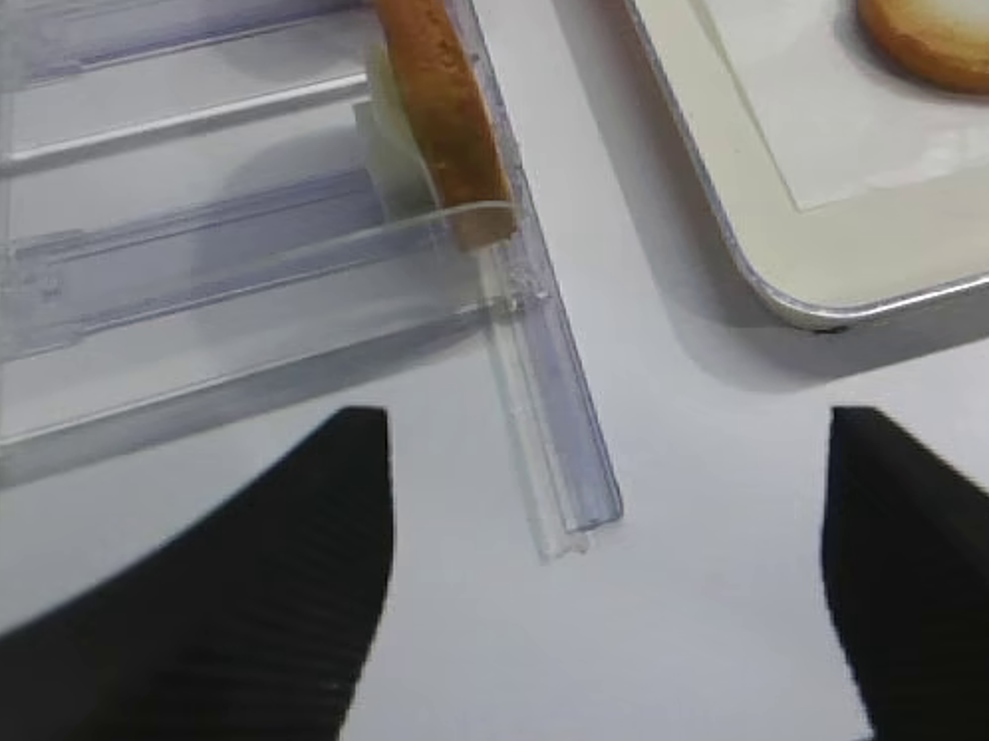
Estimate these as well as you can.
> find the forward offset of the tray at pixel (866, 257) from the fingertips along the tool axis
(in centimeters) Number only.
18.9
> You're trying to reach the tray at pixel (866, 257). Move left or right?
right
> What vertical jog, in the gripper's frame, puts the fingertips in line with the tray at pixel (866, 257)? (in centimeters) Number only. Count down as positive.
4.7
